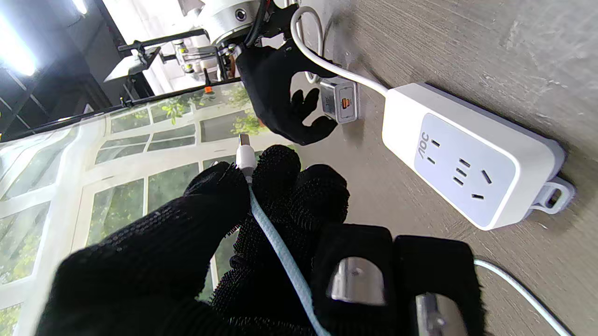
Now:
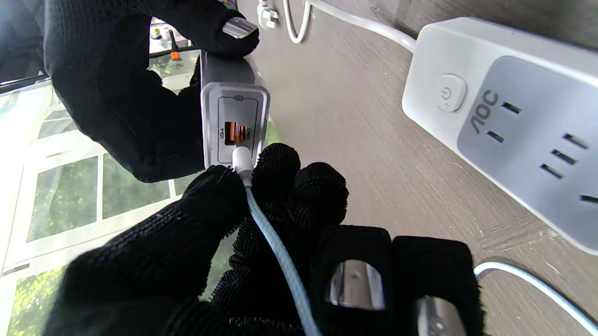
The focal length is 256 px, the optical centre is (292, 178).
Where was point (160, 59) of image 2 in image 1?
[196, 93]
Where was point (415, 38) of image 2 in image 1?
[392, 90]
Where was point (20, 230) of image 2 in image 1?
[79, 243]
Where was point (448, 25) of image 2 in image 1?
[402, 90]
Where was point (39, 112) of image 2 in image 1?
[95, 142]
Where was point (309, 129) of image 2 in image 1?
[325, 151]
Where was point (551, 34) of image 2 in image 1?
[462, 96]
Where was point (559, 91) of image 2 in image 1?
[452, 135]
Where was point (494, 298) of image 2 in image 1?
hidden
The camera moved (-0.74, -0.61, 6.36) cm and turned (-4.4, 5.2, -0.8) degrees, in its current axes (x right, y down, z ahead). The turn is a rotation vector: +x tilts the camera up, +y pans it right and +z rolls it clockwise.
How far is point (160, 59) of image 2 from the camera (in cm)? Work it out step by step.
In image 1: (196, 93)
Lens distortion: small
Without the rotation = (196, 93) rotated by (4.4, -5.2, 0.8) degrees = (167, 65)
Shift in x = 167 − 160 = 7 px, too small to triangulate
Depth ≈ 90.3 cm
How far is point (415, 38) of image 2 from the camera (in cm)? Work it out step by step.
In image 1: (392, 90)
Lens distortion: small
Without the rotation = (392, 90) rotated by (4.4, -5.2, 0.8) degrees = (370, 72)
Shift in x = 370 − 415 = -45 px
Pixels from centre = 370 − 292 = 78 px
Depth = (focal length × move right − pixels from centre × move ahead) ÷ shift = (256 × (-0.74) − 78 × 6.36) ÷ (-45) = (-189.44 − 496.08) ÷ (-45) = -685.52 ÷ (-45) = 15.2 cm
